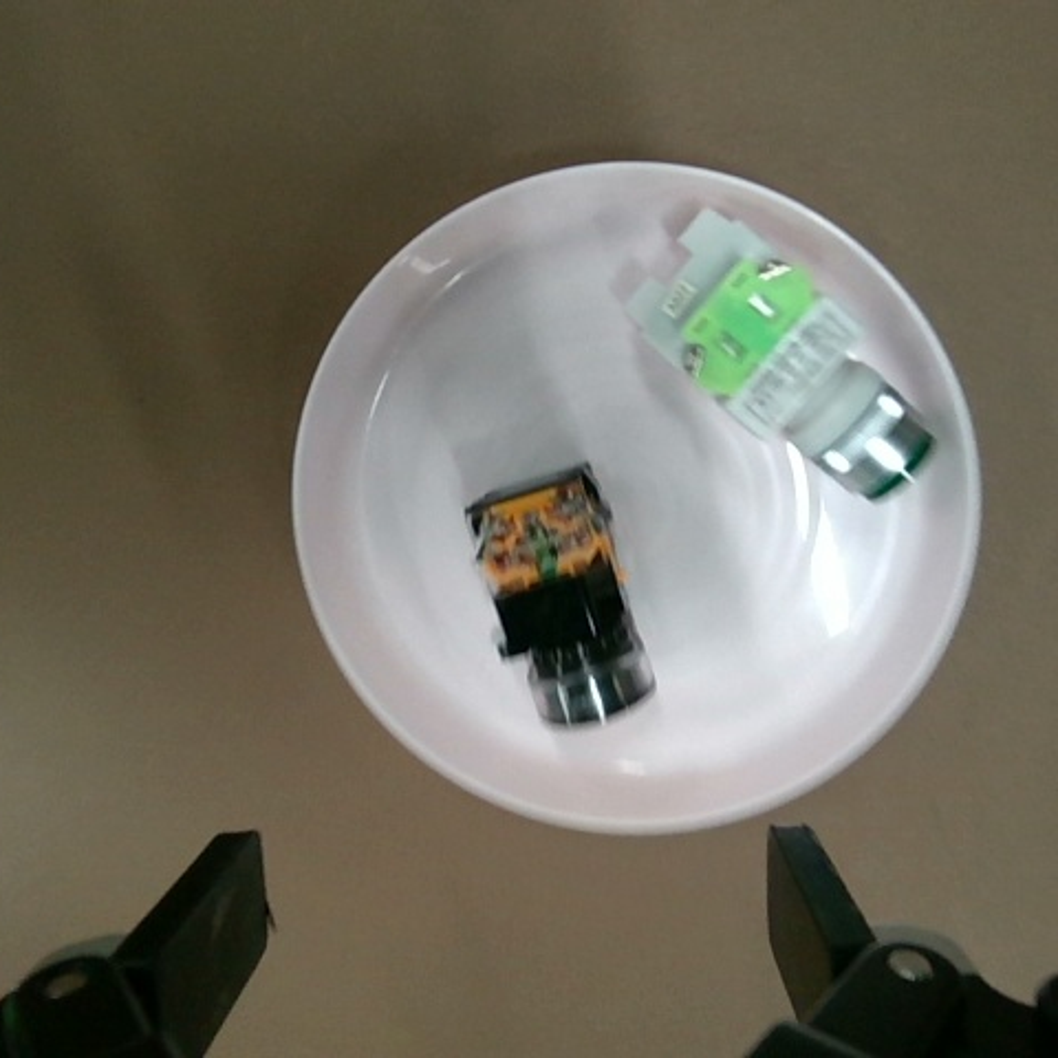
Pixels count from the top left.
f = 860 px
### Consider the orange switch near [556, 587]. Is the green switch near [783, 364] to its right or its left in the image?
Right

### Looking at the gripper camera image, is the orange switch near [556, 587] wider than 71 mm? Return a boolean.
False

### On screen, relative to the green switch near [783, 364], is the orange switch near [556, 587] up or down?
Down

